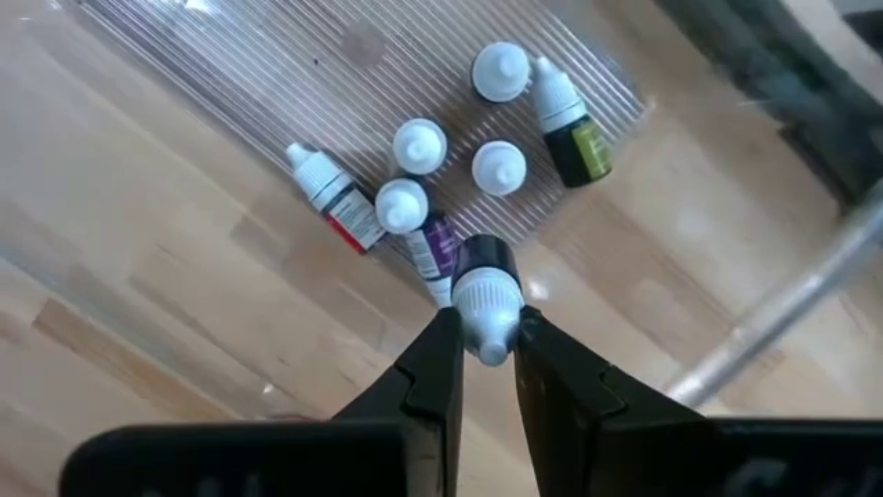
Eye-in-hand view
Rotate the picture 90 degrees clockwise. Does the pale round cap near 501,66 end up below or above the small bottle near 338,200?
below
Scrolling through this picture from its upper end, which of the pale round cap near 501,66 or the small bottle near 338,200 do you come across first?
the pale round cap
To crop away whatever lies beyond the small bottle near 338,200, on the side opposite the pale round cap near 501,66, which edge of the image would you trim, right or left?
left
